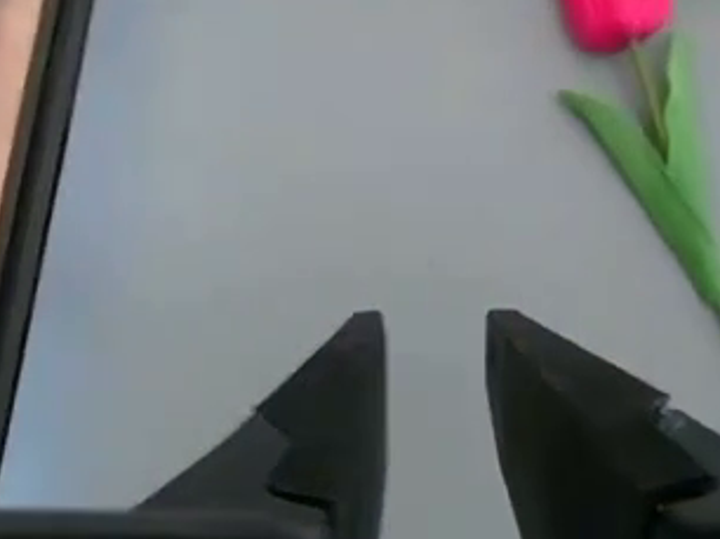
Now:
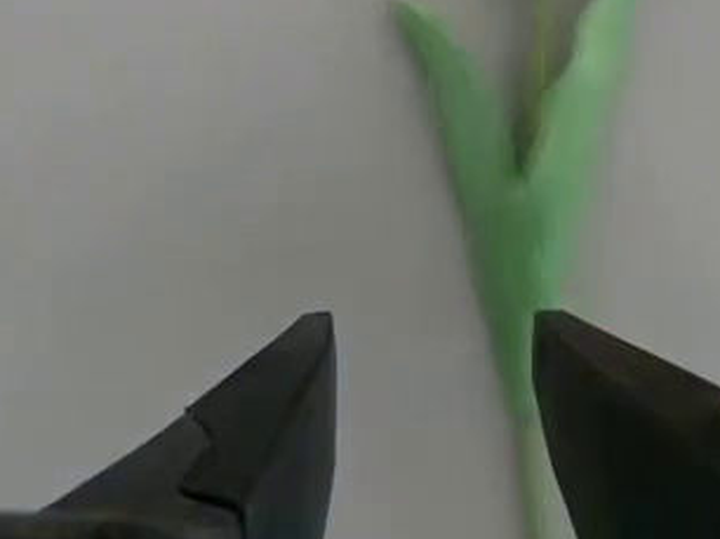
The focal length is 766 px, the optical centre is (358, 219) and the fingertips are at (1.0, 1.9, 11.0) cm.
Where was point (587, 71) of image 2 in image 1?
[676, 95]
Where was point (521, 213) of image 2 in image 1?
[670, 180]
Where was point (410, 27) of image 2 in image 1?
[572, 103]
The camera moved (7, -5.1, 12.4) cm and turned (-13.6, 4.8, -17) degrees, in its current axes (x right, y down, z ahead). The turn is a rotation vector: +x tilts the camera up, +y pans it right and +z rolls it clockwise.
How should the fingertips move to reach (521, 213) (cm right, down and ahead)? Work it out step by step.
In image 1: (670, 180)
Lens distortion: small
Without the rotation = (670, 180) rotated by (13.6, -4.8, 17) degrees = (630, 84)
Parallax in y = 84 - 213 = -129 px
Pixels from centre = 84 - 219 = -135 px
Depth = (focal length * move down - pixels from centre * move ahead) / parallax = (766 * (-5.1) - (-135) * 12.4) / (-129) = (-3906.6 - (-1674)) / (-129) = -2232.6 / (-129) = 17.3 cm
Right of the camera = (x - centre x) * depth / focal length = (521 - 358) * 17.3 / 766 = 3.7 cm
Down from the camera = (y - centre y) * depth / focal length = (213 - 219) * 17.3 / 766 = -0.1 cm
Offset = (right, down, depth) - fingertips = (3.7, -0.1, 17.3) - (1.0, 1.9, 11.0) = (2.7, -2.0, 6.3) cm
Between the fingers? no
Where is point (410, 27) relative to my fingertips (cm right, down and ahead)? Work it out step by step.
In image 1: (572, 103)
Lens distortion: small
Without the rotation = (572, 103) rotated by (13.6, -4.8, 17) degrees = (567, -23)
Parallax in x = 567 - 410 = 157 px
Pixels from centre = 567 - 358 = 209 px
Depth = (focal length * move right - pixels from centre * move ahead) / parallax = (766 * 7 - 209 * 12.4) / 157 = (5362 - 2591.6) / 157 = 2770.4 / 157 = 17.6 cm
Right of the camera = (x - centre x) * depth / focal length = (410 - 358) * 17.6 / 766 = 1.2 cm
Down from the camera = (y - centre y) * depth / focal length = (27 - 219) * 17.6 / 766 = -4.4 cm
Offset = (right, down, depth) - fingertips = (1.2, -4.4, 17.6) - (1.0, 1.9, 11.0) = (0.2, -6.3, 6.6) cm
Between the fingers? no
